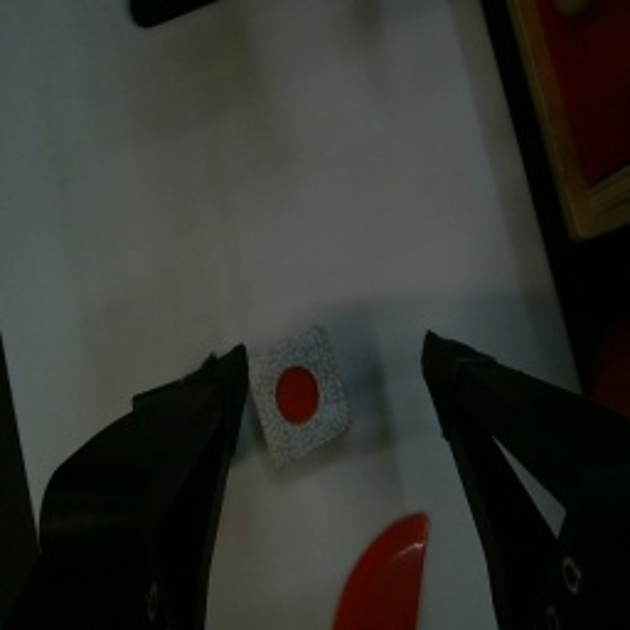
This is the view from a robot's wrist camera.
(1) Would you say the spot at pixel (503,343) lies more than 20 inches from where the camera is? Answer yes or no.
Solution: no
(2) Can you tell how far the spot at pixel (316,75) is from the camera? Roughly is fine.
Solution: 8 inches
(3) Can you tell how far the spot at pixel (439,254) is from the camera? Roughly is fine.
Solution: 8 inches
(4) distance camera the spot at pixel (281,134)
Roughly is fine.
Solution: 8 inches
